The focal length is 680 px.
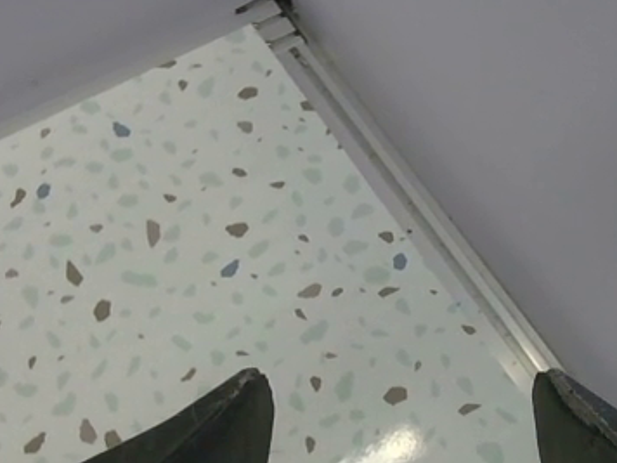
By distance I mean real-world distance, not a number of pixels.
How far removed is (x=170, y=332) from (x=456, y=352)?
236mm

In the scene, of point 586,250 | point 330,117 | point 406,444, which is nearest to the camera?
point 586,250

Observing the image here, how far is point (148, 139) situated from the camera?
672 millimetres

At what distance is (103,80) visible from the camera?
0.71 meters

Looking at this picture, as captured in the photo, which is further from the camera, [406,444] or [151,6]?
[151,6]

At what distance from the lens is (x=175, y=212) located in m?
0.63

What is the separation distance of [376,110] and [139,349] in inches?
12.47

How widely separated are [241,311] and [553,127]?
0.968ft

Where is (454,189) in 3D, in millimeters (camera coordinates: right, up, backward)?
(130, 37, -602)

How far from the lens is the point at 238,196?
2.079 ft

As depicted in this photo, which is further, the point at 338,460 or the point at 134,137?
the point at 134,137

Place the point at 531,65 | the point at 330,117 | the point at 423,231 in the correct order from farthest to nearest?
the point at 330,117 > the point at 423,231 > the point at 531,65

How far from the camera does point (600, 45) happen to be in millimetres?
350

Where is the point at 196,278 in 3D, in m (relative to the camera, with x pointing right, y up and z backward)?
(-0.094, -0.041, -0.599)

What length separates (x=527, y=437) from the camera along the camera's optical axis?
505mm

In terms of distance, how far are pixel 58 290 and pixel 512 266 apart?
1.265 feet

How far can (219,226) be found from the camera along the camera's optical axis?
2.039 feet

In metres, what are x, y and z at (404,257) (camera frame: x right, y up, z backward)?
(0.084, -0.023, -0.589)

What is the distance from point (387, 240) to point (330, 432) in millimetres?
175

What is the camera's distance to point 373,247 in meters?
0.60

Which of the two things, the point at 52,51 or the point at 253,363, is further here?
the point at 52,51

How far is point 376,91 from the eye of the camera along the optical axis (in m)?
0.67

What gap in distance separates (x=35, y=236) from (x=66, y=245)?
0.03 m
